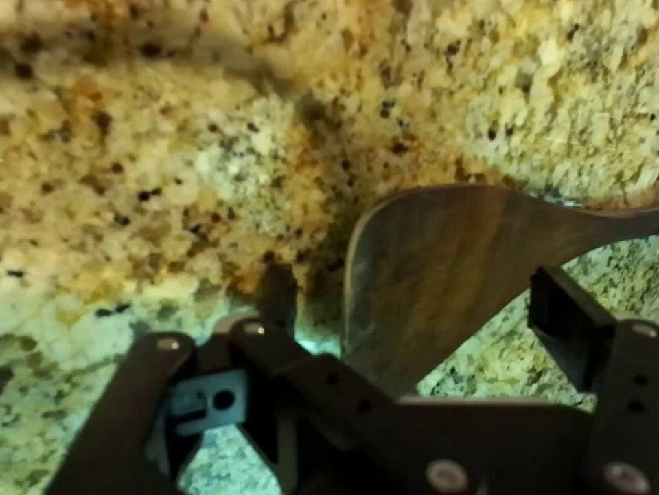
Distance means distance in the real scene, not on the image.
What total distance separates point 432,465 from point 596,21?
189mm

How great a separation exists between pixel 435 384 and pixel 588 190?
107 mm

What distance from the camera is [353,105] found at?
0.504ft

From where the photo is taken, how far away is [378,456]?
0.07 m

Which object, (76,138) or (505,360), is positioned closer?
(76,138)

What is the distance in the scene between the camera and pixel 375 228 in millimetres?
147

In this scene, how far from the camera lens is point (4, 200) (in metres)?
0.12

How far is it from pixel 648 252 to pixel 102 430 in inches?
10.54

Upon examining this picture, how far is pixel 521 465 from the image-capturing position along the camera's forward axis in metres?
0.08

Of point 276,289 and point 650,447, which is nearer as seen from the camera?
point 650,447

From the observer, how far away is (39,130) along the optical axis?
0.379 feet

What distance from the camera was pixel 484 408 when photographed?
95 millimetres

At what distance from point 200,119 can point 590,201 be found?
175 mm

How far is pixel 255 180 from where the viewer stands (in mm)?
145

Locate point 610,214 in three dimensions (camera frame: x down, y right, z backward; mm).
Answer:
(-14, 124, -225)

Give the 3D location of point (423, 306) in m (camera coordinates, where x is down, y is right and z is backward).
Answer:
(0.020, 0.032, -0.169)

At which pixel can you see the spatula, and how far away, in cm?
[449,269], 17.3 cm

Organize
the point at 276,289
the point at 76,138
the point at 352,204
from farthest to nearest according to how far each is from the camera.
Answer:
the point at 352,204 → the point at 276,289 → the point at 76,138
